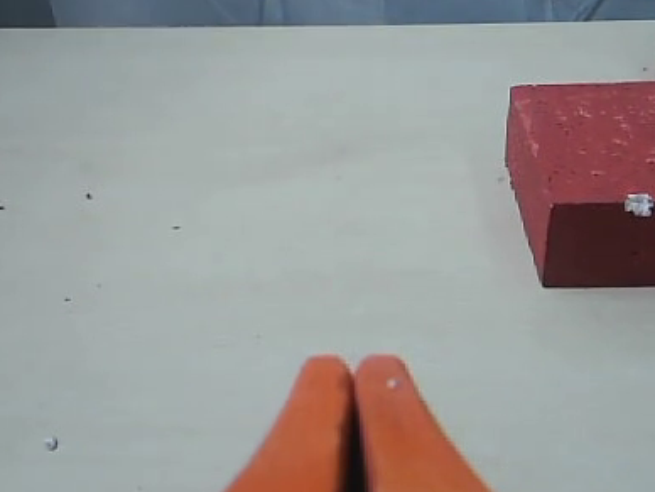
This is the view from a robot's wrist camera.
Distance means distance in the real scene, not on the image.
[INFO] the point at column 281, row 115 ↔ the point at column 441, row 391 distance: 26.2 centimeters
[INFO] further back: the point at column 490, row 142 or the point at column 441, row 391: the point at column 490, row 142
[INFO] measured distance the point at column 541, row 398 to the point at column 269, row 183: 21.0 centimeters
